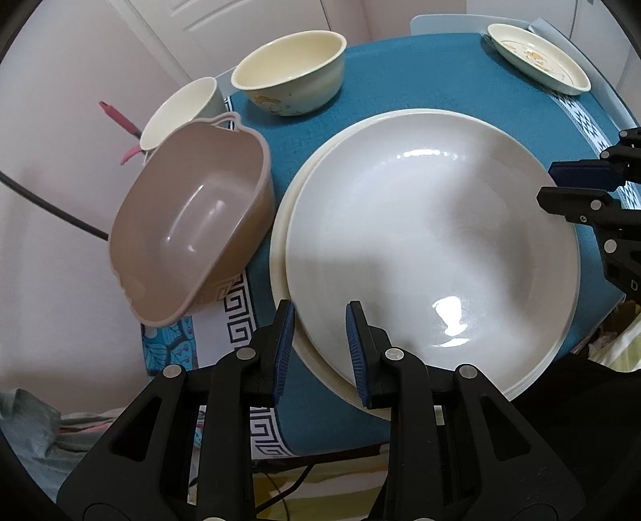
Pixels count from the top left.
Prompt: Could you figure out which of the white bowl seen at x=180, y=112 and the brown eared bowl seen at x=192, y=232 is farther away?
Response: white bowl

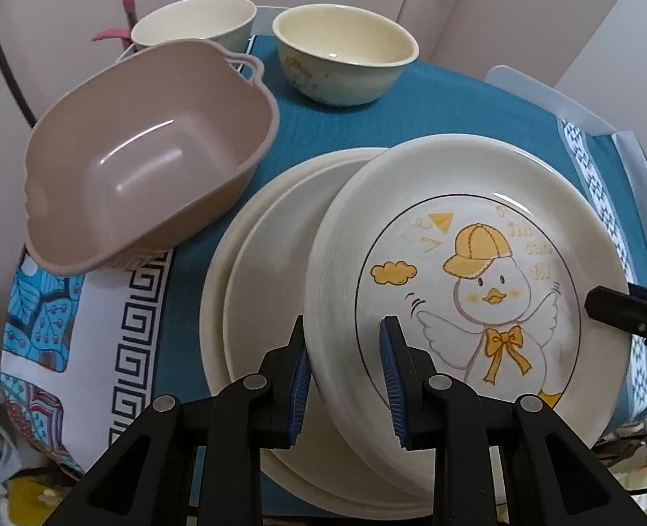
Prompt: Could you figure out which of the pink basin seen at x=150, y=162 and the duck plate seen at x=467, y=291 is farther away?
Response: pink basin

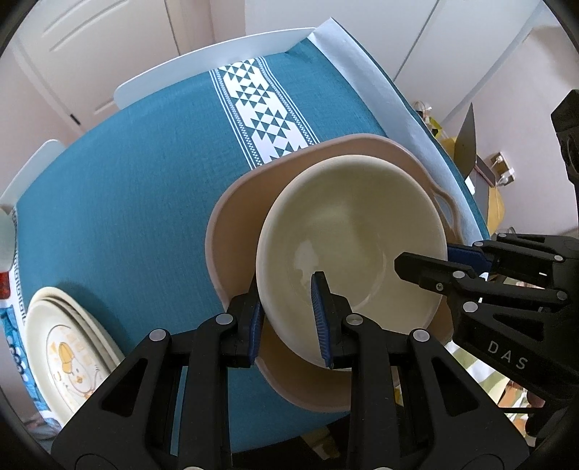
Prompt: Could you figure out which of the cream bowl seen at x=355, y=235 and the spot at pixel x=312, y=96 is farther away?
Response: spot at pixel x=312, y=96

